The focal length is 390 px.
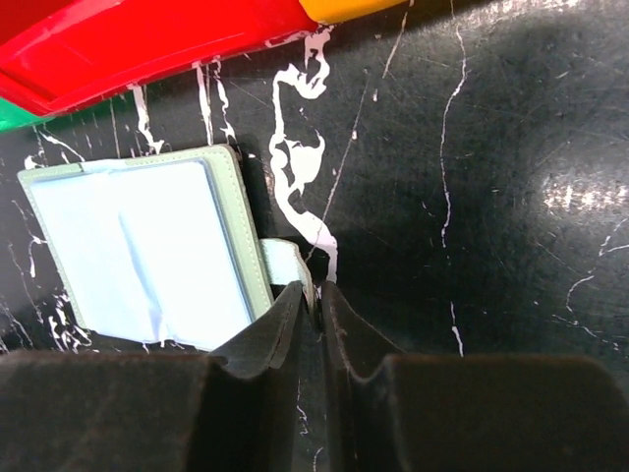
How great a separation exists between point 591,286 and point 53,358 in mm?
138

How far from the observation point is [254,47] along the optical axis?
0.348ft

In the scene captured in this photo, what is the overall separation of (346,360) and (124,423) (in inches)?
2.04

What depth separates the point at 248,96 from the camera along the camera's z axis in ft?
0.471

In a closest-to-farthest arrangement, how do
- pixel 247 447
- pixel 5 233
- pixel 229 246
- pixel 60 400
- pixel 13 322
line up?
pixel 60 400 < pixel 247 447 < pixel 229 246 < pixel 5 233 < pixel 13 322

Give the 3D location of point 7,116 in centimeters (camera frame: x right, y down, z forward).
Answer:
(-12.2, -4.9, 15.1)

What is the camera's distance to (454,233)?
0.428 ft

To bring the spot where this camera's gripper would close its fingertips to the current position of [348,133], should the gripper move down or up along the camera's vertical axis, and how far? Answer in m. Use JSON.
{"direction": "up", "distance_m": 0.056}

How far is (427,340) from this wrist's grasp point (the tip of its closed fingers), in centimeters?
5.0

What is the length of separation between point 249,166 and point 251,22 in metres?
0.066

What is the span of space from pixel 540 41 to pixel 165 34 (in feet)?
0.329

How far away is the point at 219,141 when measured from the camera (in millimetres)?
157

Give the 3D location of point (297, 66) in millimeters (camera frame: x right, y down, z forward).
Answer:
(-6, -59, 131)

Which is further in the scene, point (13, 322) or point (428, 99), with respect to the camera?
point (13, 322)

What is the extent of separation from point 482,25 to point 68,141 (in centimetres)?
19.7

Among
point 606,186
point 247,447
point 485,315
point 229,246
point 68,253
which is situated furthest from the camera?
point 68,253

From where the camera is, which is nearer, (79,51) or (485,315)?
(79,51)

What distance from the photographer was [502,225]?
0.123m

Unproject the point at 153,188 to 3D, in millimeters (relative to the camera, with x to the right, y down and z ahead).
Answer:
(-70, -22, 167)

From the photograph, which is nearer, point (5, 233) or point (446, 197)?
point (446, 197)

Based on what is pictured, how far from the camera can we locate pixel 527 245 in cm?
12.2

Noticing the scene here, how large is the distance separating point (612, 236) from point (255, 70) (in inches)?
5.00

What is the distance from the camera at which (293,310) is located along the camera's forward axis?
0.113 m

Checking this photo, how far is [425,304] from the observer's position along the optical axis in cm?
14.6

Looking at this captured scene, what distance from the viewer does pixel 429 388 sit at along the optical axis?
0.032 metres

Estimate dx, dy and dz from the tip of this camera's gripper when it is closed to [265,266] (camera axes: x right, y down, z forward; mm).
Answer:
(-20, -8, 19)

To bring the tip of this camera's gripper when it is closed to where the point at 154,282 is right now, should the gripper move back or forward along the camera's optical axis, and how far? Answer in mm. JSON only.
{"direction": "forward", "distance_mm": 47}
